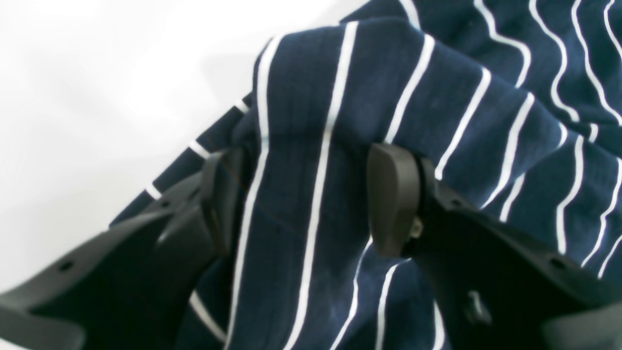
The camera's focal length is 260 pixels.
How far is the surface at (53, 252) from me, looking through this camera (mm)? Just the number.
Answer:
121
When you look at this photo, can you tell me which of the two, the surface at (192, 96) or the surface at (275, 135), is positioned farther away from the camera that took it?
Answer:
surface at (192, 96)
Work out how far the surface at (286, 193) is from the surface at (117, 116). Use mm. Just the number.
Answer:
87
